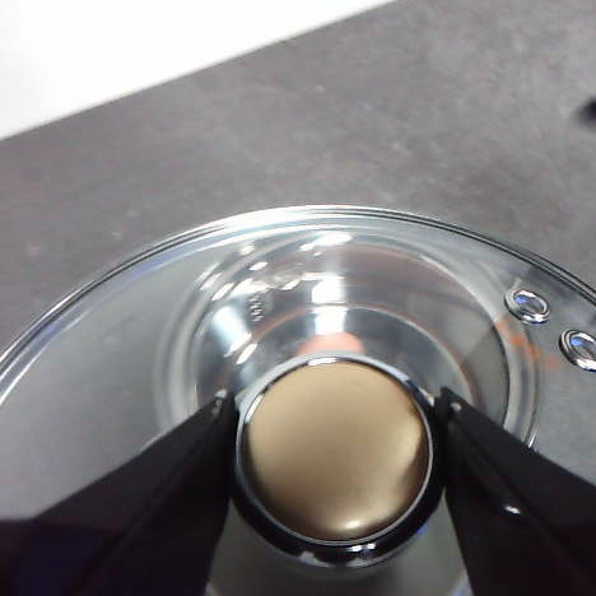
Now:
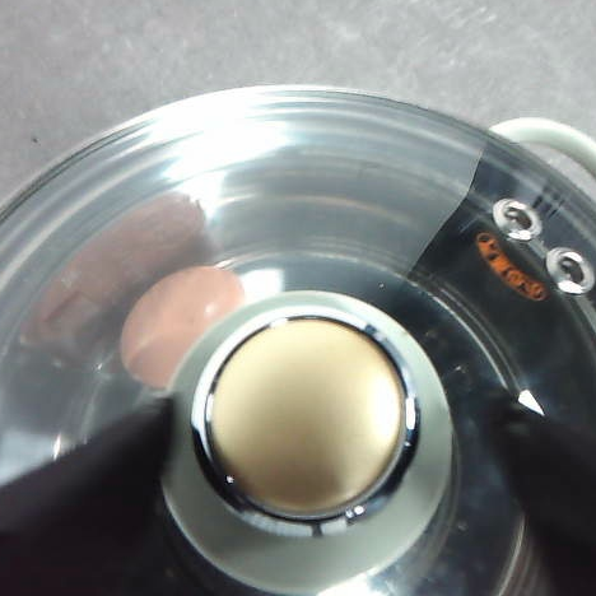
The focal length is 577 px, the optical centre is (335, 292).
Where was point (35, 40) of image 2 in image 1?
[202, 196]
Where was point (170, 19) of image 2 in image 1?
[281, 189]
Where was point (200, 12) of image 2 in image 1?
[299, 185]
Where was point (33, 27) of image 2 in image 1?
[201, 190]
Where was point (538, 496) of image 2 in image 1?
on the gripper
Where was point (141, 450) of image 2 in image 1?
on the gripper
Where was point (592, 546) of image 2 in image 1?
on the gripper
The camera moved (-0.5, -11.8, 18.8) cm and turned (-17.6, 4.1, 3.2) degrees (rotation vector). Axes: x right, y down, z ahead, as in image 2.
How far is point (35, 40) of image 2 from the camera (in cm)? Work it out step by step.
In image 1: (202, 196)
Lens distortion: small
With the camera's turn undone = (202, 196) rotated by (17.6, -4.1, -3.2) degrees = (129, 3)
Parallax in x = 129 - 35 = 94 px
Pixels from centre = 129 - 335 = -206 px
Depth = (focal length * move right - pixels from centre * move ahead) / parallax = (577 * (-0.5) - (-206) * 18.8) / 94 = (-288.5 - (-3872.8)) / 94 = 3584.3 / 94 = 38.1 cm
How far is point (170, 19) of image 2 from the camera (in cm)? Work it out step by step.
In image 1: (281, 189)
Lens distortion: small
With the camera's turn undone = (281, 189) rotated by (17.6, -4.1, -3.2) degrees = (218, -8)
Parallax in x = 218 - 170 = 48 px
Pixels from centre = 218 - 335 = -117 px
Depth = (focal length * move right - pixels from centre * move ahead) / parallax = (577 * (-0.5) - (-117) * 18.8) / 48 = (-288.5 - (-2199.6)) / 48 = 1911.1 / 48 = 39.8 cm
